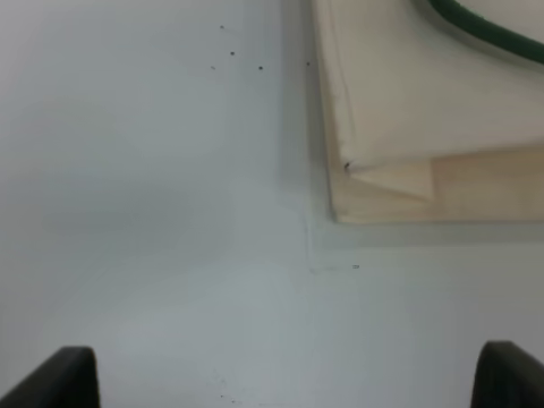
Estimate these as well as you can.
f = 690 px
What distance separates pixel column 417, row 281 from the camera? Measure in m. 0.384 meters.
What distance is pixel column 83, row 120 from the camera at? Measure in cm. 43.0 centimeters.
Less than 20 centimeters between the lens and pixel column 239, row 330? No.
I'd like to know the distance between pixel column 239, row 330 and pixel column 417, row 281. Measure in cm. 10.3 centimeters.
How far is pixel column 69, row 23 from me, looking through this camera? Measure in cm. 47.4 centimeters.
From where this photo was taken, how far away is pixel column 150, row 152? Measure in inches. 16.5 inches.
